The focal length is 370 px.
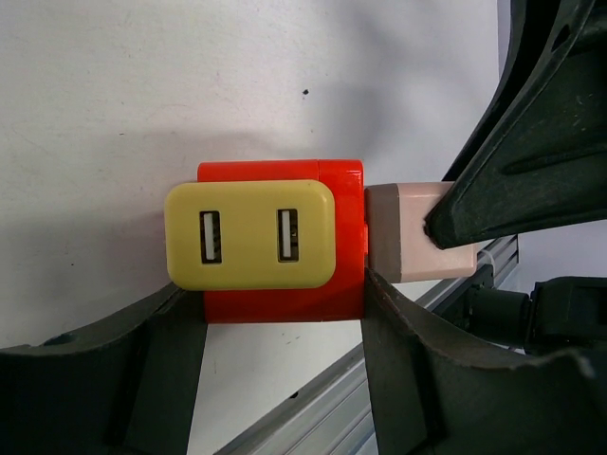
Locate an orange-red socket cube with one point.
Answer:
(285,294)

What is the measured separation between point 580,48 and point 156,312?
0.157 m

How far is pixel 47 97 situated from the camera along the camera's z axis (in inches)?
5.01

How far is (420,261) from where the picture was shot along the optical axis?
5.82 inches

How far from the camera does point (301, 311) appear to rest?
12.9 centimetres

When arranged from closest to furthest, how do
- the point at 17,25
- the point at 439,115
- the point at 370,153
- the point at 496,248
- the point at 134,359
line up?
the point at 134,359
the point at 17,25
the point at 370,153
the point at 439,115
the point at 496,248

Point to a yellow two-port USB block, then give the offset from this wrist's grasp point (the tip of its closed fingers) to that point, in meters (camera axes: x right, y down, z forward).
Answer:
[249,234], offset (-0.006, -0.017, -0.065)

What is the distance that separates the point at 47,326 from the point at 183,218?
0.085 metres

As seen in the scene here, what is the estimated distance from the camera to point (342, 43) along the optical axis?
0.254 metres

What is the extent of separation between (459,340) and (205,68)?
159 mm

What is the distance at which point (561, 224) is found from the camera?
133 mm

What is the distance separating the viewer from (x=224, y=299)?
0.128 metres

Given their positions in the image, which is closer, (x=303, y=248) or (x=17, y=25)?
(x=303, y=248)

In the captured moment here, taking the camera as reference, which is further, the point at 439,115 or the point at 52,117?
the point at 439,115

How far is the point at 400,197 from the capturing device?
145 millimetres

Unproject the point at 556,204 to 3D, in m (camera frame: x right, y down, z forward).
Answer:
(0.094, -0.009, 0.136)

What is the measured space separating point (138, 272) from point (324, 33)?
187mm

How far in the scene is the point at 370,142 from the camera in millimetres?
285

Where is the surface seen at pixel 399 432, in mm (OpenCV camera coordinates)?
(24, 49, 89)

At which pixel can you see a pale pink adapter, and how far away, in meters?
(408, 242), 0.146 meters
